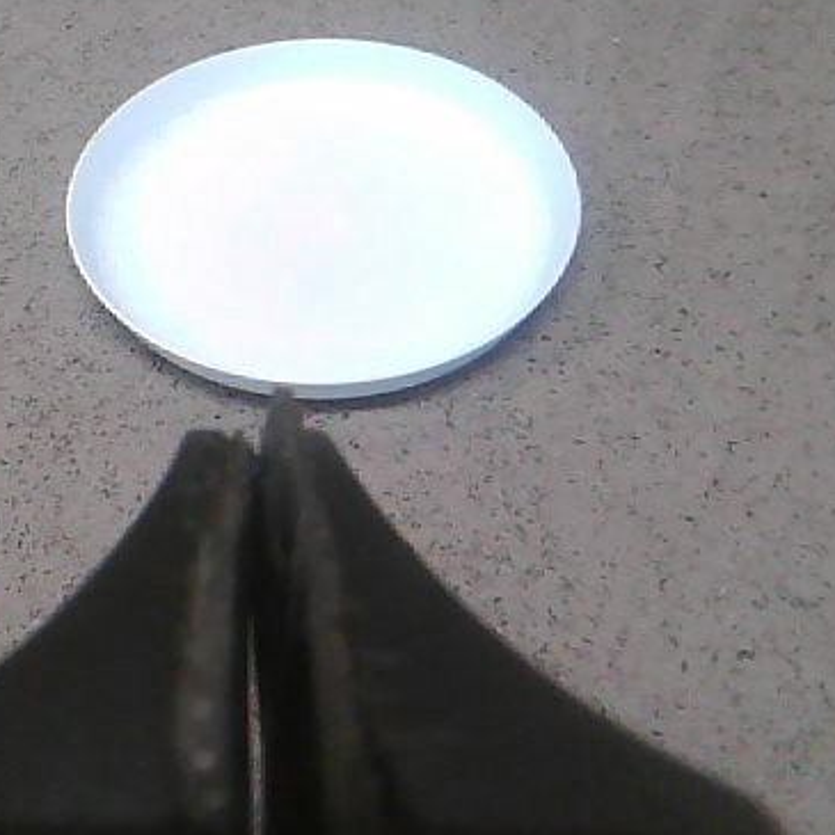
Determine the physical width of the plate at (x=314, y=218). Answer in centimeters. 18.1 centimeters
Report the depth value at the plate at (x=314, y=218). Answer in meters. 0.424 meters
